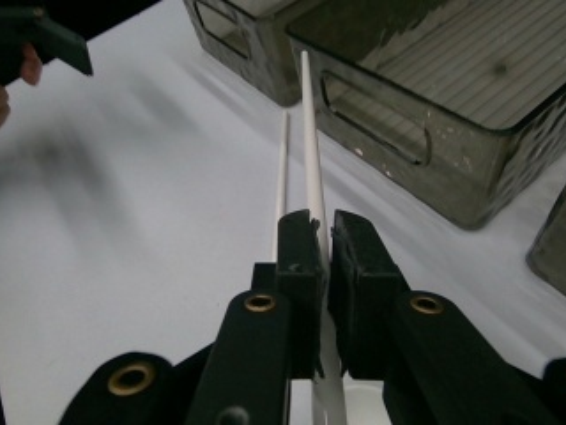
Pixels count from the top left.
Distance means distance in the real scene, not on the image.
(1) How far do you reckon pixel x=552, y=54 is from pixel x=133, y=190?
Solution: It comes to 331 mm.
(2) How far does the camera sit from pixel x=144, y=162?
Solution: About 318 mm.
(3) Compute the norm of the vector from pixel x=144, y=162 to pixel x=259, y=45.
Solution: Somewhere around 132 mm.
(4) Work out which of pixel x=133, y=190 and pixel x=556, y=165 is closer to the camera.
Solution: It looks like pixel x=556, y=165 is nearer.
